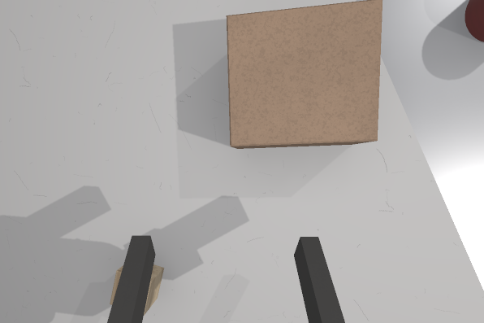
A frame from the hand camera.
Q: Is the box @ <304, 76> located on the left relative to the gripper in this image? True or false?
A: False
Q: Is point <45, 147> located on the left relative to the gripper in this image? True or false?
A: True
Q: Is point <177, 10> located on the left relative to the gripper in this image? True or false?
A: True
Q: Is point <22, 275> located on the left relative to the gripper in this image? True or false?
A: True
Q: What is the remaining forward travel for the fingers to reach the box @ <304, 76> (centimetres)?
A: Around 5.3 centimetres
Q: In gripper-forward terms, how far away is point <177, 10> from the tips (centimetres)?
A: Around 12.9 centimetres
